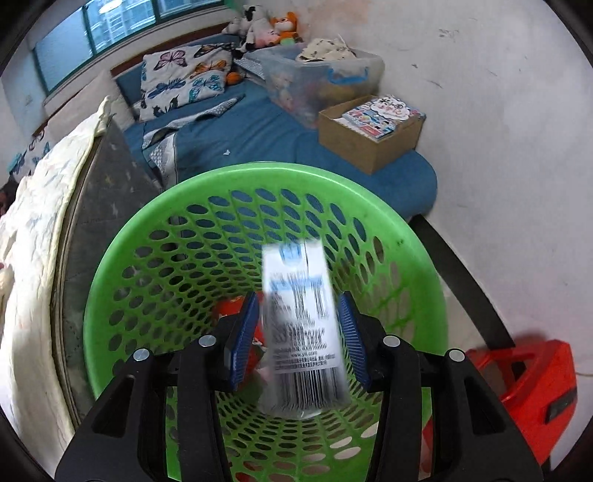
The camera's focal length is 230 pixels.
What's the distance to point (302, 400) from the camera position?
The photo places point (302, 400) at a depth of 3.5 inches.

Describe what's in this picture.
A two-fingered gripper is over a green perforated basket with a white barcoded package between its fingers, and behind it is a blue couch with cushions, soft toys, a clear bin and a cardboard box.

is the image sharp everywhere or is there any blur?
Most of it is reasonably clear, but the white package is a bit blurred.

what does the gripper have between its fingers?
a white package with a barcode

